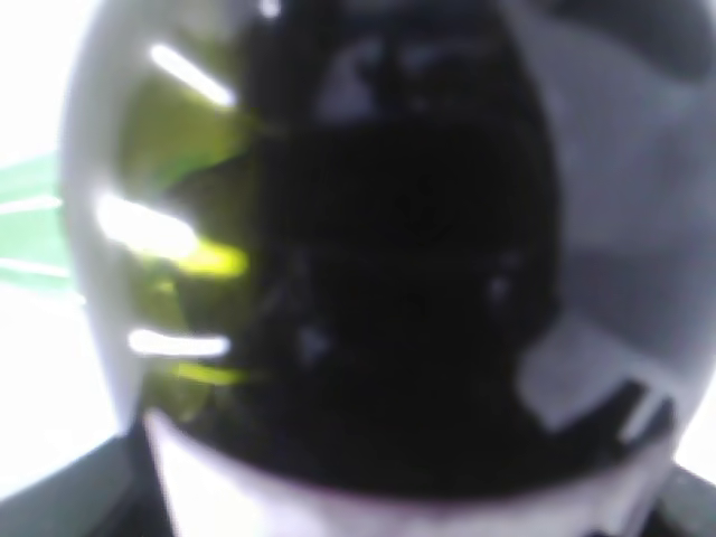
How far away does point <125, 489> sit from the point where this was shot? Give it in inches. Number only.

2.8

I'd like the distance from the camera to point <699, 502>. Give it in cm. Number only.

6.9

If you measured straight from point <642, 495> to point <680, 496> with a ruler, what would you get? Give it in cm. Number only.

0.5

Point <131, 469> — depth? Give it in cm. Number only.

7.6

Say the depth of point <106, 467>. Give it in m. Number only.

0.077

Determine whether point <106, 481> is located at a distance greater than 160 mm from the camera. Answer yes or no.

No.

